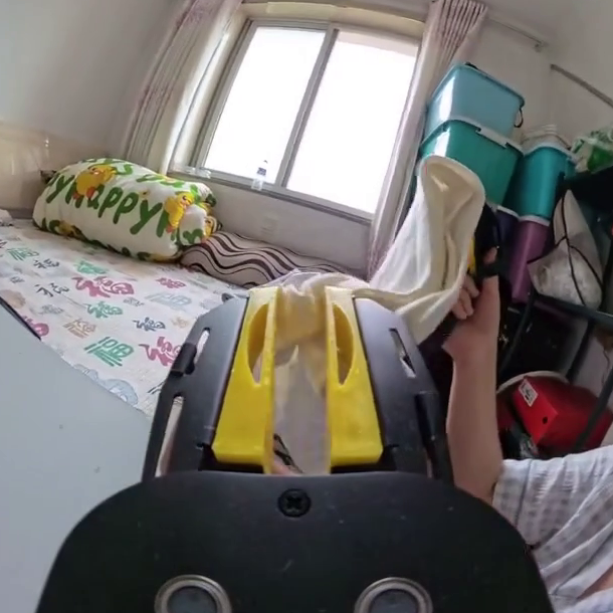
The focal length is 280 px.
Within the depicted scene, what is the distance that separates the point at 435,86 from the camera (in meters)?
1.166

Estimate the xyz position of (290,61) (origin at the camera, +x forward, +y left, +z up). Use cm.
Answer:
(154.8, 10.5, 174.4)

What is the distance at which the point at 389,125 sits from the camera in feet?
4.995

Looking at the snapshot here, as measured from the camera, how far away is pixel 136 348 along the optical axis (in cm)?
55.0

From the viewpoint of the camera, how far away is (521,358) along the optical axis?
89.9 centimetres

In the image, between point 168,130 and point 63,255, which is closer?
point 63,255

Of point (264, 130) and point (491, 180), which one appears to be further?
point (264, 130)

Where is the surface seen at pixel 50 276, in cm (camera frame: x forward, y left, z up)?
(67.5, 81.8, 7.6)

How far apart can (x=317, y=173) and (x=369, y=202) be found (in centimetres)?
38.5

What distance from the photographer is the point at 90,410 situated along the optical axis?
33.2cm

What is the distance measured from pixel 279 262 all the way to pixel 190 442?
4.347 feet

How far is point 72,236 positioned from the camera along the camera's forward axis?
1.125 m

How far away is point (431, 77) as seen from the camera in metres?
1.159

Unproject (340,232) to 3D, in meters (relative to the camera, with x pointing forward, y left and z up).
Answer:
(1.527, -0.190, 0.409)

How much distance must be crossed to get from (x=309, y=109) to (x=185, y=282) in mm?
1401

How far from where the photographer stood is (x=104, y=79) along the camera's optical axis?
51.83 inches

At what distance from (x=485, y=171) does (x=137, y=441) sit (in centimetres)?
130.2

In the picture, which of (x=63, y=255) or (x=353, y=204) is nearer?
(x=63, y=255)

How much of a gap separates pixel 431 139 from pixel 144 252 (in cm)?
145.5

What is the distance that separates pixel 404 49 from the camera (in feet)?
4.605

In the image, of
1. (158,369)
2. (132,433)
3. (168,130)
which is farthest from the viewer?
(168,130)

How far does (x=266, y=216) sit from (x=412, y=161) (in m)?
0.865

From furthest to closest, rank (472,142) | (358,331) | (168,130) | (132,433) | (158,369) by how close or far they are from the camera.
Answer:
(168,130)
(472,142)
(158,369)
(132,433)
(358,331)
